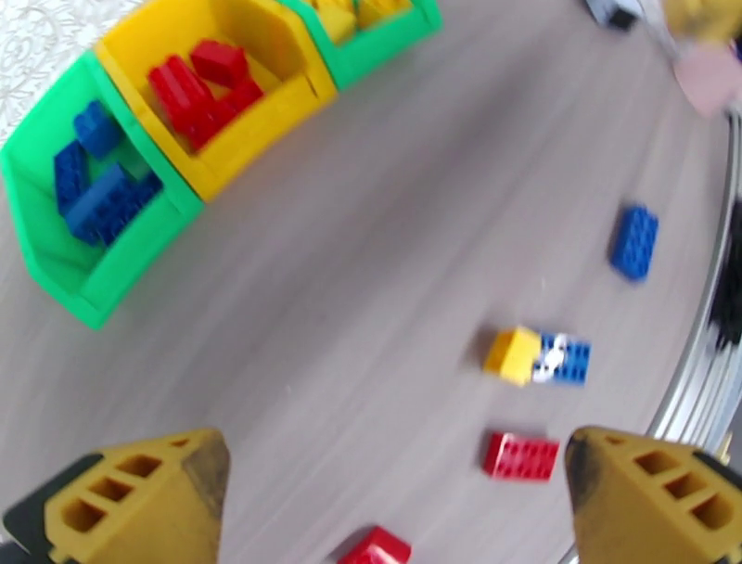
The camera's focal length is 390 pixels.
Say someone nudges the red lego at x=516, y=456 straight away from the middle of the picture. Would it slide right or left?
Answer: right
Suppose the wrist-camera picture is spun 180 degrees. Of the red four-stud plastic brick at x=217, y=61 or the red lego at x=516, y=456, which ends up closer to the image's bottom?
Answer: the red four-stud plastic brick
If the red four-stud plastic brick at x=217, y=61 were knocked directly away from the red lego at x=516, y=456, would it slide toward the right or left edge of the picture?
Answer: left
